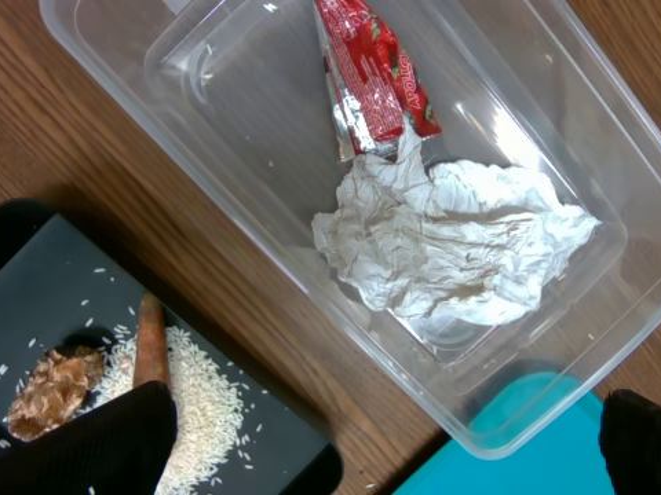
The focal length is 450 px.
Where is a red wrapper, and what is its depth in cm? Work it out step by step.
Pixel: (378, 91)
Edge pixels: (328, 81), (414, 66)
Size in the image = sqrt((414 - 328)^2 + (81 - 66)^2) = 87 px
Real size ≈ 5.4 cm
Depth = focal length * real size / size in the image = 450 * 5.4 / 87 = 27.9 cm
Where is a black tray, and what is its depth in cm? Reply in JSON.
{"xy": [25, 261], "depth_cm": 29.1}
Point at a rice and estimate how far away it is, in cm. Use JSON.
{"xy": [205, 396], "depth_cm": 31.7}
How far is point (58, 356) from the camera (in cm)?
28.6
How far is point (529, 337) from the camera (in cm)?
33.9
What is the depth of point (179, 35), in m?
0.281
